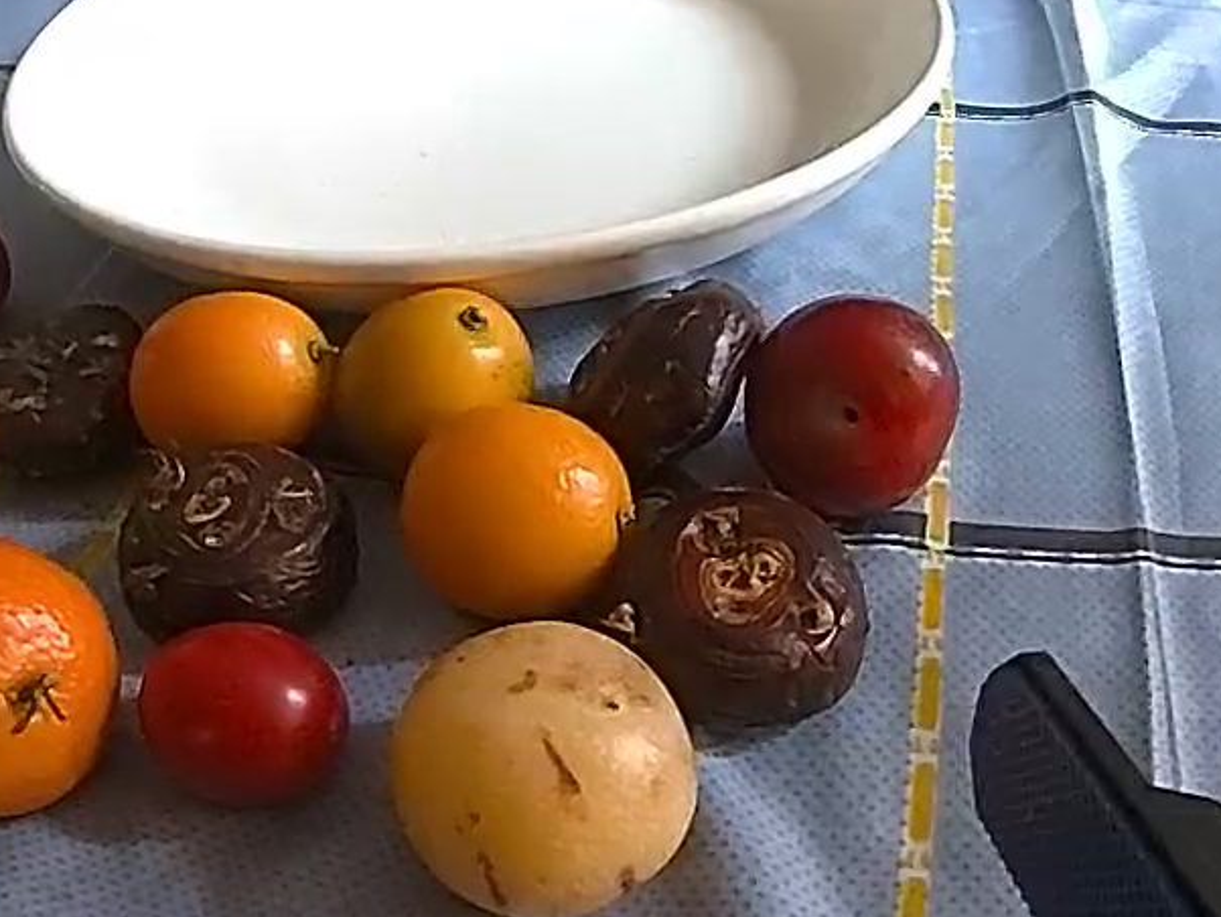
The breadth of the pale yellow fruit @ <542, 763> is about 40 mm.
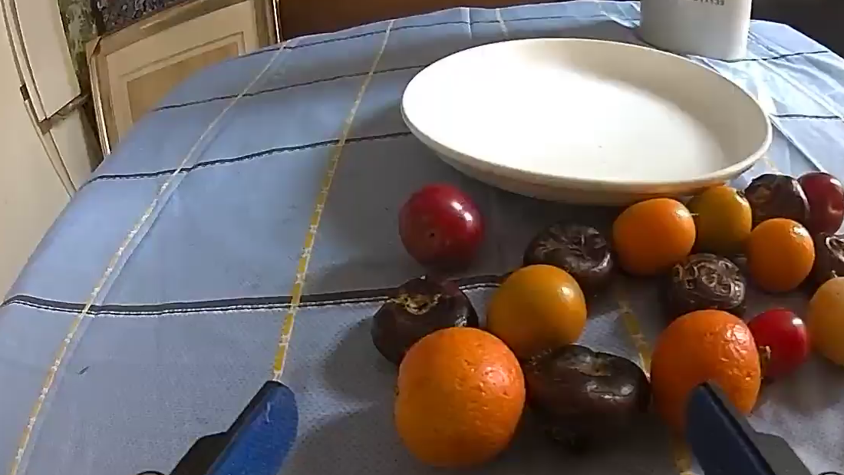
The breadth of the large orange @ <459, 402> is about 39 mm.
